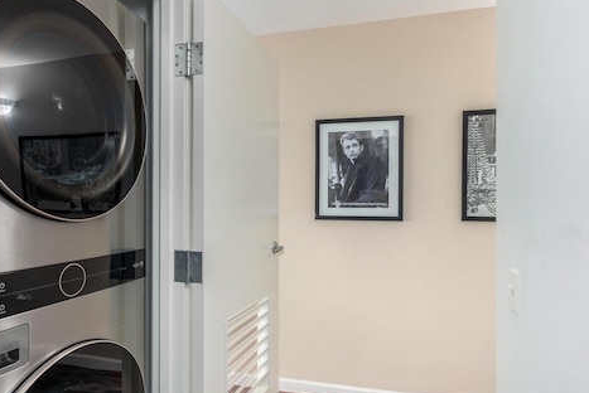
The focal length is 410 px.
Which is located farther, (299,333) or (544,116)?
(299,333)

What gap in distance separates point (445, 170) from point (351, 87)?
2.52 ft

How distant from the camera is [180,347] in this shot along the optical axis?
1.35 metres

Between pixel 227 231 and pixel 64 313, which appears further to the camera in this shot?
pixel 227 231

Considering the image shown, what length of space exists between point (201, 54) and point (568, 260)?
1190 mm

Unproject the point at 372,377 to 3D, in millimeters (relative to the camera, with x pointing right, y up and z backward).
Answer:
(483, -1124, -2470)

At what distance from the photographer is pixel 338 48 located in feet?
8.50

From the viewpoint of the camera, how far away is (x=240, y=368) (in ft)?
5.51

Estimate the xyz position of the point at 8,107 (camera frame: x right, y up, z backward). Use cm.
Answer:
(-57, 18, -81)

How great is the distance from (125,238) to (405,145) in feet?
5.83

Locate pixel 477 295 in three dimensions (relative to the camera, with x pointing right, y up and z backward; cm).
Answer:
(105, -57, -234)

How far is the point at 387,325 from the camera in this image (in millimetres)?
2464

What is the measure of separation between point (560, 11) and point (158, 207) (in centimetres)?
118

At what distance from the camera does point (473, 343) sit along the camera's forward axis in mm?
2332

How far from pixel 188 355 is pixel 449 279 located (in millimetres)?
1636

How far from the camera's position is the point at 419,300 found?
2.42 metres

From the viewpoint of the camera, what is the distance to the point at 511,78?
1.09 metres

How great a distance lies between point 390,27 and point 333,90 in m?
0.49

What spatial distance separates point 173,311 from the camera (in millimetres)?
1350

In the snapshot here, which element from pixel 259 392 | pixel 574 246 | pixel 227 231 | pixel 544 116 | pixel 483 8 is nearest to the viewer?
pixel 574 246

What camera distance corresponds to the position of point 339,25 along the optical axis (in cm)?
258

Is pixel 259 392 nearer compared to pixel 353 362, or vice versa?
pixel 259 392

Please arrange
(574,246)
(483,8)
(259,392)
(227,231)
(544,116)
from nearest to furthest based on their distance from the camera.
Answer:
(574,246)
(544,116)
(227,231)
(259,392)
(483,8)
